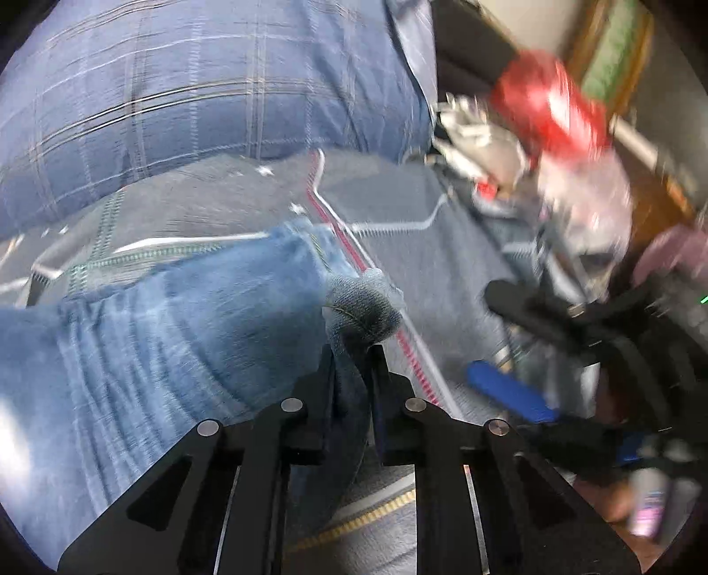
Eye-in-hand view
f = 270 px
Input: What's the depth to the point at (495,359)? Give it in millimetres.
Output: roughly 191 millimetres
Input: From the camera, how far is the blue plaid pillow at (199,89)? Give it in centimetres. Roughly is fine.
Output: roughly 21 centimetres
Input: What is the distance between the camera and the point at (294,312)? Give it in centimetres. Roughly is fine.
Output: roughly 15 centimetres
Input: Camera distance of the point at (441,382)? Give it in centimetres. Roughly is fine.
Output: roughly 17 centimetres
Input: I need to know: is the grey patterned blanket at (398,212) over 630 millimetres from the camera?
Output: no
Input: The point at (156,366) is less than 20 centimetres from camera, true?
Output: yes
